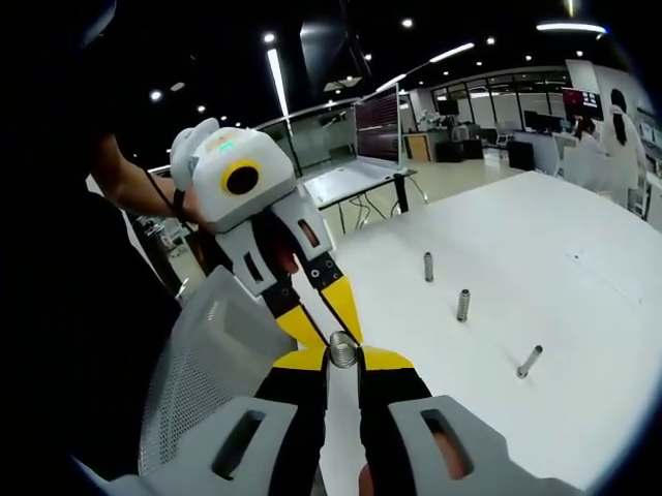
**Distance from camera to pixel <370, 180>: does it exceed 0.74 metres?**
No

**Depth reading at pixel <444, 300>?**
Pixel <444, 300> has a depth from the camera of 0.331 metres.

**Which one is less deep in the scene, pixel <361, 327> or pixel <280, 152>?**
Between pixel <361, 327> and pixel <280, 152>, the one that comes first in depth is pixel <280, 152>.

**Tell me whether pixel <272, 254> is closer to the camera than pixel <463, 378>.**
Yes

